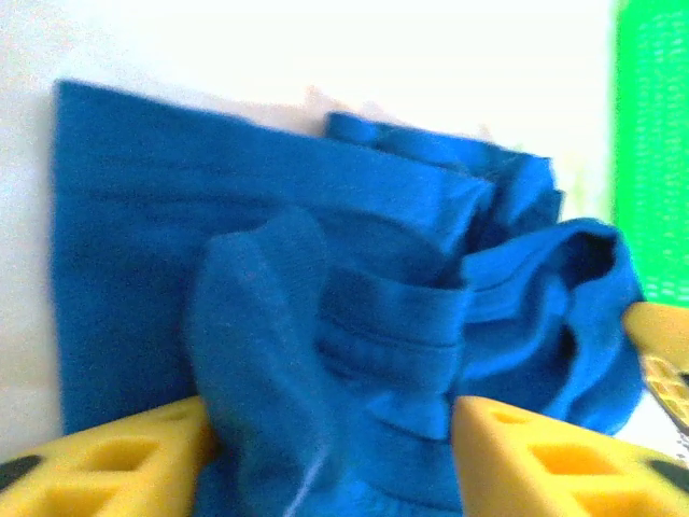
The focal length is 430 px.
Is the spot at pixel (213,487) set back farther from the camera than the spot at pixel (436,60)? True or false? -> False.
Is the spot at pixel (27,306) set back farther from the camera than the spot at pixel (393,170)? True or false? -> False.
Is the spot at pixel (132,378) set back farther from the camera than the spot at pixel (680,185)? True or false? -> False.
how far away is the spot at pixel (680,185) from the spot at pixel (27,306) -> About 0.403 meters apart.
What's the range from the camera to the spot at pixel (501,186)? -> Estimated at 0.162 meters.
